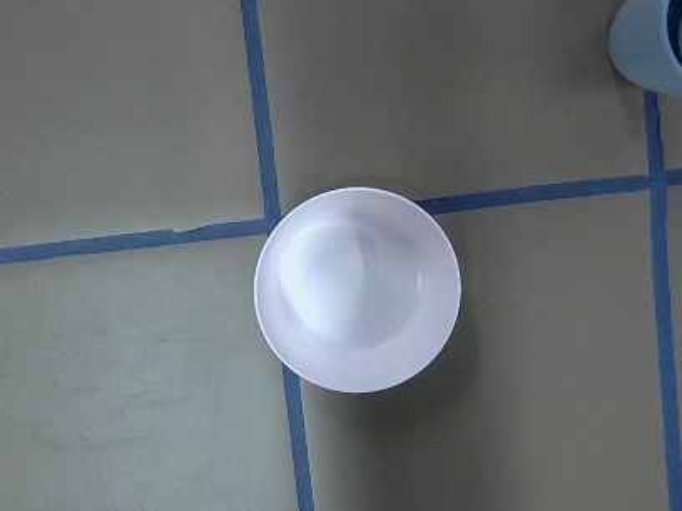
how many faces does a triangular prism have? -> five faces
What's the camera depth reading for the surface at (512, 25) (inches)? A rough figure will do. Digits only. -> 19
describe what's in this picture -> a pale pinkish-white bowl seen from above on a greyish-tan surface marked with blue lines, with part of a light blue cup-like object in the top right corner.
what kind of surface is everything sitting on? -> a greyish-tan surface with blue tape-like lines
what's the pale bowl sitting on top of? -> it's sitting over a spot where the blue lines cross.
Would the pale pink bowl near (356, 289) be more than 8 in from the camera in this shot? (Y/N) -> Y
